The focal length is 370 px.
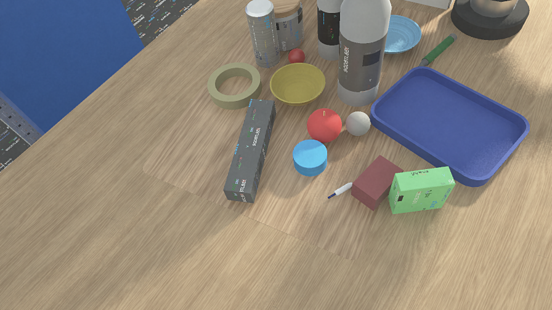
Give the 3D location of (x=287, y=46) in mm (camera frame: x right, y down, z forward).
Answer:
(24, -231, 789)

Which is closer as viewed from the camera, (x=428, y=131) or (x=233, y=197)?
(x=233, y=197)

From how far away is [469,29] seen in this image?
29.70 inches

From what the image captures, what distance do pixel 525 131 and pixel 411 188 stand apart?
25.1 centimetres

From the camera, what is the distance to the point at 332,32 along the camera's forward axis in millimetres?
714

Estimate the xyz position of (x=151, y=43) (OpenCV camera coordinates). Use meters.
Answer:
(-0.293, -0.263, 0.873)

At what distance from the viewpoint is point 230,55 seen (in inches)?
32.24

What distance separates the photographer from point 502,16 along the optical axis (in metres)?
0.739

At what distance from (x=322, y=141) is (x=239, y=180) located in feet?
0.520

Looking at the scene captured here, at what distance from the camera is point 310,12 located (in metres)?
0.869

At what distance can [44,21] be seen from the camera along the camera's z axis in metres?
1.384

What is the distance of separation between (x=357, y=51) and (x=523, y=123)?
304mm

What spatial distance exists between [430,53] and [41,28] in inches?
54.24

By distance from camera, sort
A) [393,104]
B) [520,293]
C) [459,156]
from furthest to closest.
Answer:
[393,104] → [459,156] → [520,293]

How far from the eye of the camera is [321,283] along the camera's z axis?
530 mm

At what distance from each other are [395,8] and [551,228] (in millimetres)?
550

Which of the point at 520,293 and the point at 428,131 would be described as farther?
the point at 428,131

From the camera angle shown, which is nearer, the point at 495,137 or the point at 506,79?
the point at 495,137

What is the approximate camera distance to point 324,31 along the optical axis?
0.720 meters

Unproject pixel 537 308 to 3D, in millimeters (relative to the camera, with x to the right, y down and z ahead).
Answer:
(340, 200, 482)

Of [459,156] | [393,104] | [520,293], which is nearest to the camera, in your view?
[520,293]

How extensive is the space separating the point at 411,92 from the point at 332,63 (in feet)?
0.562

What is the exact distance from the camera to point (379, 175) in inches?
22.48
